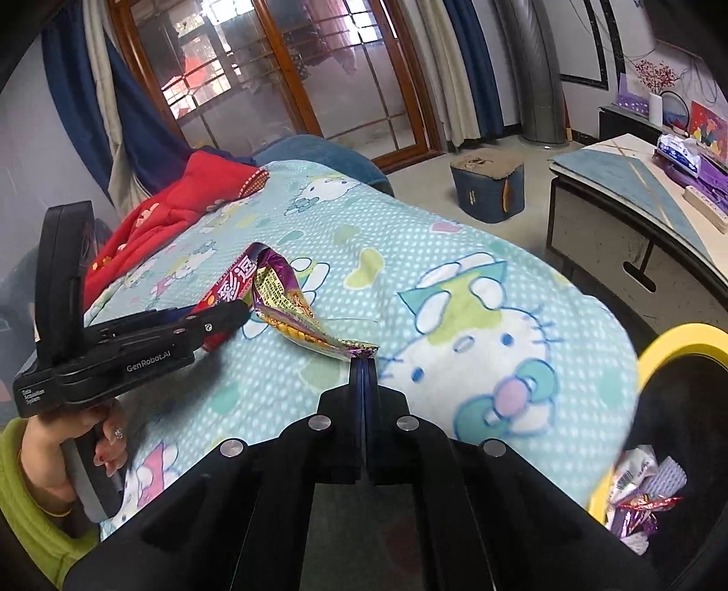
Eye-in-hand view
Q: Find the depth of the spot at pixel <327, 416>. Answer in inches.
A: 3.4
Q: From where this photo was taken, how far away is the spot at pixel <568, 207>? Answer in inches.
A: 20.8
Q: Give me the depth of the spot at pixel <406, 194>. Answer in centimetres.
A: 150.0
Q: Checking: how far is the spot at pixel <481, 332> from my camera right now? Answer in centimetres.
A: 12.7
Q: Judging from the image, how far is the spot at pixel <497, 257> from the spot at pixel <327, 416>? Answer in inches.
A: 5.4
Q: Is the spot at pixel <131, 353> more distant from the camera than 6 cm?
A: Yes
